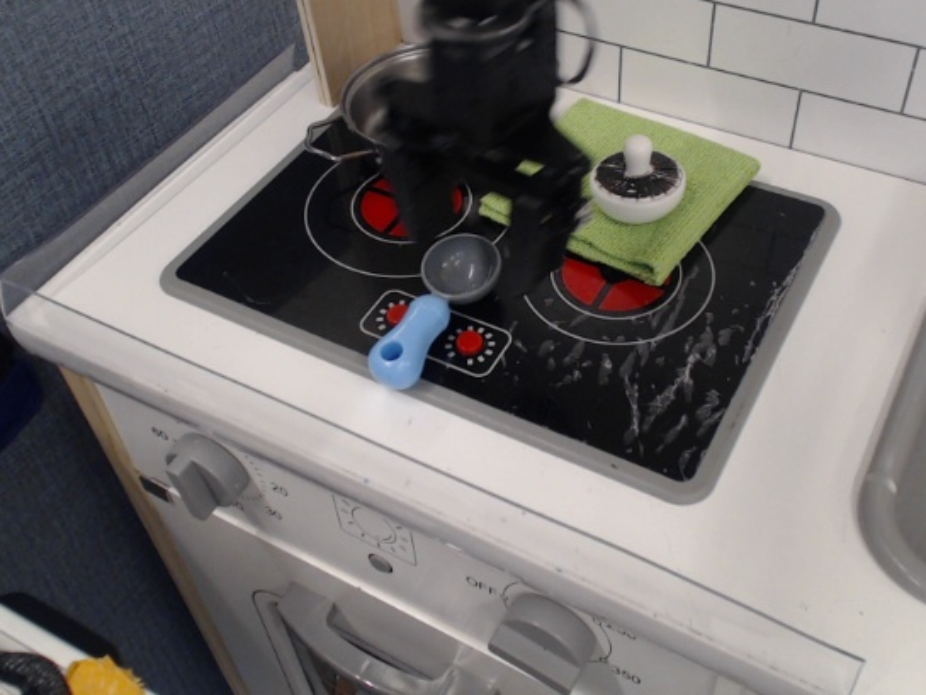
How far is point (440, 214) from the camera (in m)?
0.45
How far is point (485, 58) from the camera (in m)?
0.36
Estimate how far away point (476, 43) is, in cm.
35.7
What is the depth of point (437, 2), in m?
0.36
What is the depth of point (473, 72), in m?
0.37
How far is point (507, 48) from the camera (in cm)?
37.1
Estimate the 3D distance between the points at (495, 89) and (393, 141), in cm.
6.2
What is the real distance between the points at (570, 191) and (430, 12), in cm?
8.2
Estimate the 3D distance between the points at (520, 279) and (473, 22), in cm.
10.6
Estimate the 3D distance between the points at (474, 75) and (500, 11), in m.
0.03
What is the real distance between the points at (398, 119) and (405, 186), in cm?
2.7
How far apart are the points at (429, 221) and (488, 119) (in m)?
0.08
